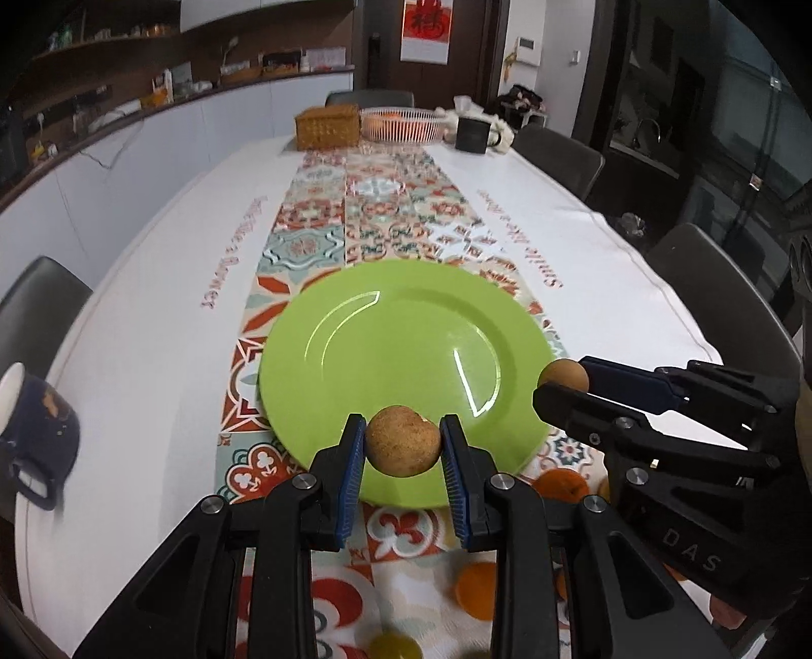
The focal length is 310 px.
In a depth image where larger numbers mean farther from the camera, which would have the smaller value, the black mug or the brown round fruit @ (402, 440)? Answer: the brown round fruit
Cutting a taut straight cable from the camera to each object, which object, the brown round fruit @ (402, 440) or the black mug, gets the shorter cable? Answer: the brown round fruit
